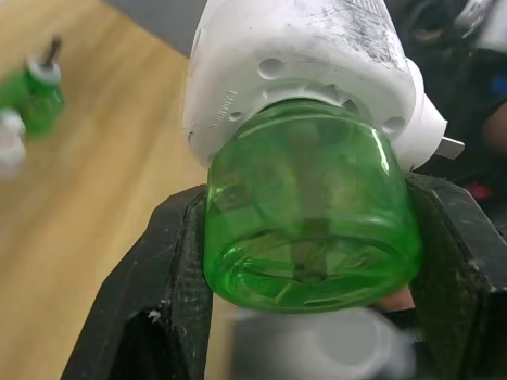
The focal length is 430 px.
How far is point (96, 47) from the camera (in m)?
0.483
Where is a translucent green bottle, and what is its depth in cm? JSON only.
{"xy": [311, 227], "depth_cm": 7.1}
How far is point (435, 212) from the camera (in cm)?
7.5
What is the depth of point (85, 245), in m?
0.312
